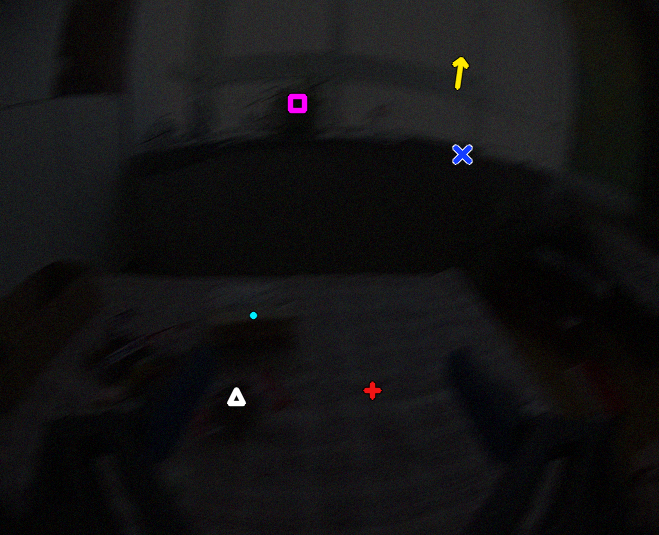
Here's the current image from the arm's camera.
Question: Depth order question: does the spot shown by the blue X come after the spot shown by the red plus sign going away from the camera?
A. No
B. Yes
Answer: B

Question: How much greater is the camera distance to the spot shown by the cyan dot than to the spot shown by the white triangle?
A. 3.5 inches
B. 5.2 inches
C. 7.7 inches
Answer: A

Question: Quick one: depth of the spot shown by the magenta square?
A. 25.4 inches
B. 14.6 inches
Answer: A

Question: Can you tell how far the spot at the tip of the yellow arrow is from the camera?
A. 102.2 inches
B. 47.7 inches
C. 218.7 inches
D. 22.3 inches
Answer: B

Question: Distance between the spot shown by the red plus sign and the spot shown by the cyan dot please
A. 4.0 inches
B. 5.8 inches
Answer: B

